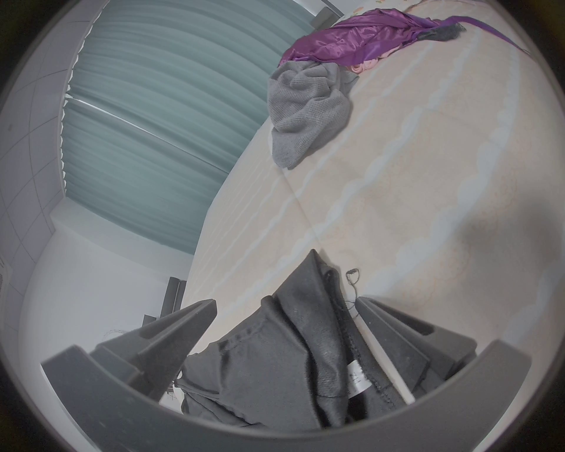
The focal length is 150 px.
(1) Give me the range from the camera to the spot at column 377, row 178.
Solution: The camera is 116 millimeters from the spot at column 377, row 178.
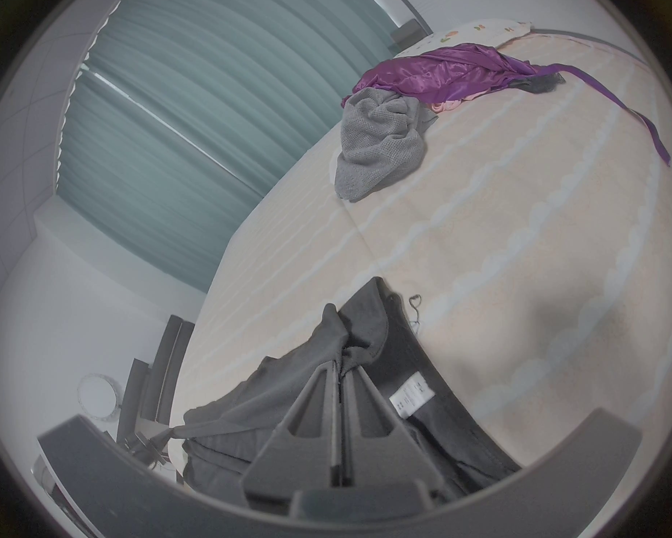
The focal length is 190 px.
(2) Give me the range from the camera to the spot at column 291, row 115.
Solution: The camera is 1071 millimeters from the spot at column 291, row 115.
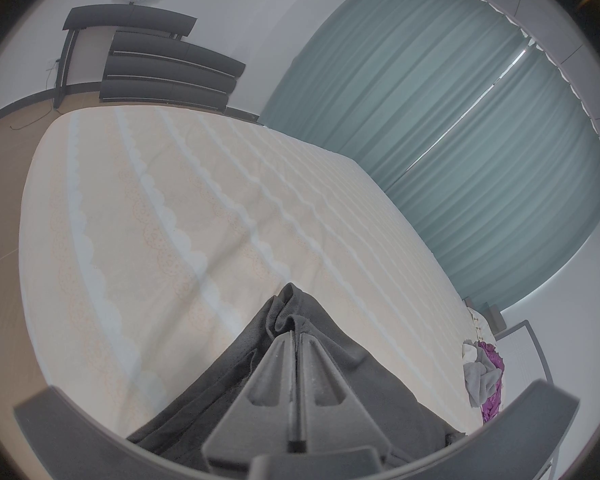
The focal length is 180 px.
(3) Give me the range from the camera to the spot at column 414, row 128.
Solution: The camera is 1145 millimeters from the spot at column 414, row 128.
